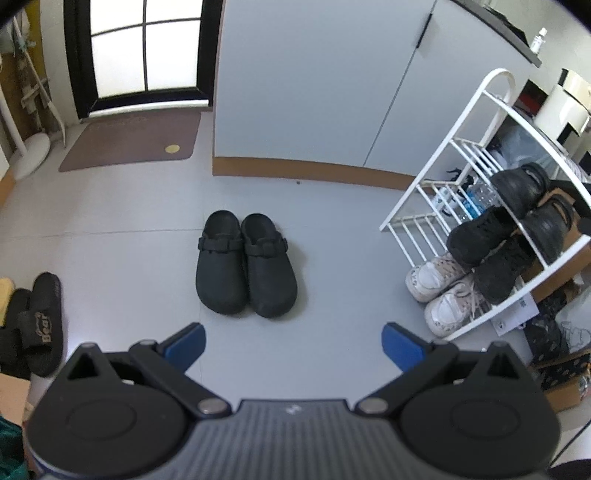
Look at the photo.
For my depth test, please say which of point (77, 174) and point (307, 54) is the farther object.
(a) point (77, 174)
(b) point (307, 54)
(a) point (77, 174)
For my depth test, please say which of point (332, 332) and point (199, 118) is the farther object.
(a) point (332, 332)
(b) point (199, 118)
(b) point (199, 118)
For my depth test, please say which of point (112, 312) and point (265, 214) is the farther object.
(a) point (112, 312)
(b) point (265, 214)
(b) point (265, 214)
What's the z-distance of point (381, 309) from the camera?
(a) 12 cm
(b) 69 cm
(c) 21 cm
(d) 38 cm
(b) 69 cm
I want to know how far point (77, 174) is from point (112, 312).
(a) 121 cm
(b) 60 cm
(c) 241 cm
(b) 60 cm
